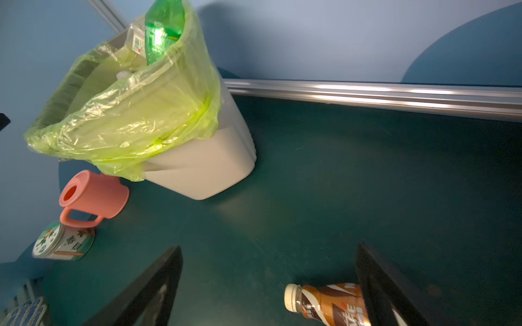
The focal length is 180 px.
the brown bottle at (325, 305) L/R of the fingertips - right
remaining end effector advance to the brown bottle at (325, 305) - 0.069 m
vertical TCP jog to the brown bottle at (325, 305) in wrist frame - down: 0.194 m
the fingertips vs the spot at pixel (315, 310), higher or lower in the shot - higher
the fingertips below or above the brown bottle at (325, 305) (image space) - above
